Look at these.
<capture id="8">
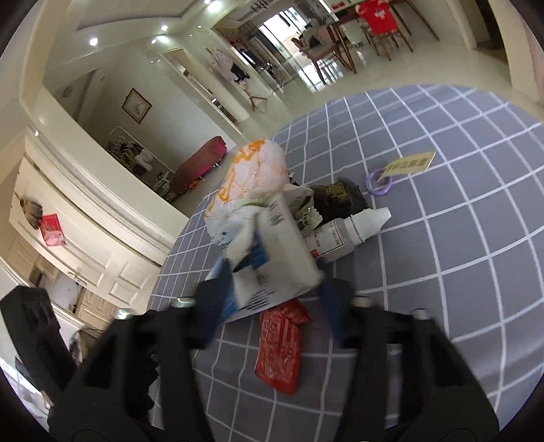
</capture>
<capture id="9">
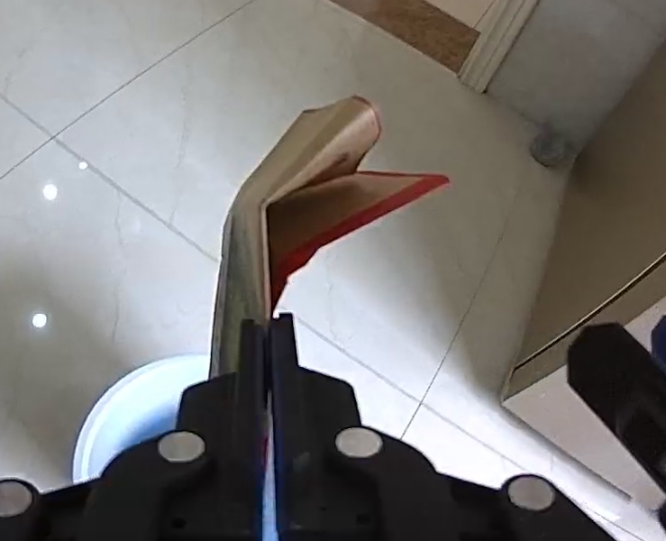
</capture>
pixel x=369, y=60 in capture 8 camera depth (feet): 6.8
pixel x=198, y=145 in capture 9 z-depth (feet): 3.2
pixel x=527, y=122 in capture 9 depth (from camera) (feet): 4.3
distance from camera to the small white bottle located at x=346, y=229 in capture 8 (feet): 0.4
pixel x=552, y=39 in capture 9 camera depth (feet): 3.7
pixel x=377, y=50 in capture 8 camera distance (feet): 6.9
